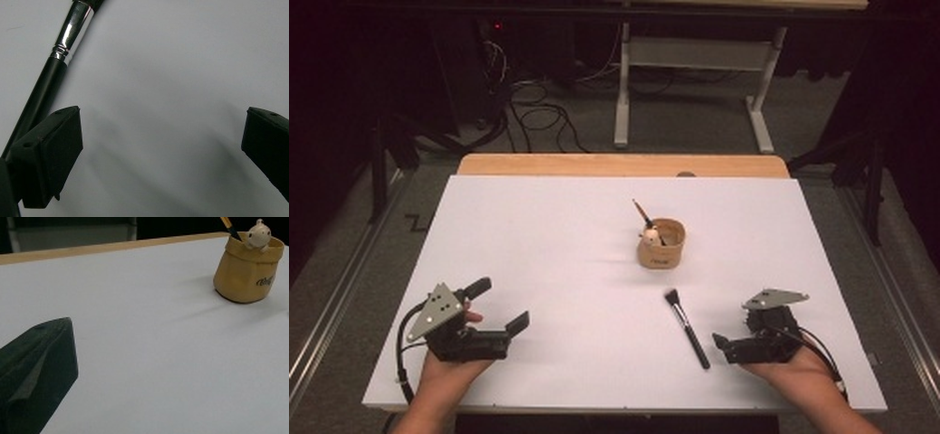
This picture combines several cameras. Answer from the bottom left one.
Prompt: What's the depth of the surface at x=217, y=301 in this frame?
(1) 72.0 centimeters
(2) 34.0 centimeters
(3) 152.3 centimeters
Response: (2) 34.0 centimeters

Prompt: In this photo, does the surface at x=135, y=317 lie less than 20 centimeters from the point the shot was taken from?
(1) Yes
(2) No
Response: (2) No

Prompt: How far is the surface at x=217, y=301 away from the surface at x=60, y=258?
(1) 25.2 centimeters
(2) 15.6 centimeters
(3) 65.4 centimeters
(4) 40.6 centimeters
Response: (1) 25.2 centimeters

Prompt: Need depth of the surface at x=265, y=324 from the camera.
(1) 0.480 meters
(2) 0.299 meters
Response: (2) 0.299 meters

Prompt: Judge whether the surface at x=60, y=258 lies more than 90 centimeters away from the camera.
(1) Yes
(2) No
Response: (2) No

